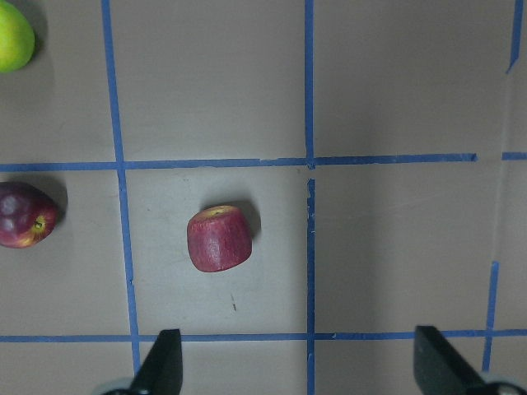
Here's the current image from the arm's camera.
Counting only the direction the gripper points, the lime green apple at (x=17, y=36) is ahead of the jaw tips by 27.6 centimeters.
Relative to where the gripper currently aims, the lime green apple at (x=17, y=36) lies 28.5 centimeters to the left and 20.5 centimeters up.
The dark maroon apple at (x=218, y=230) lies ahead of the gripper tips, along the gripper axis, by 26.0 centimeters.
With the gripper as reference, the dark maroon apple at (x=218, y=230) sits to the left.
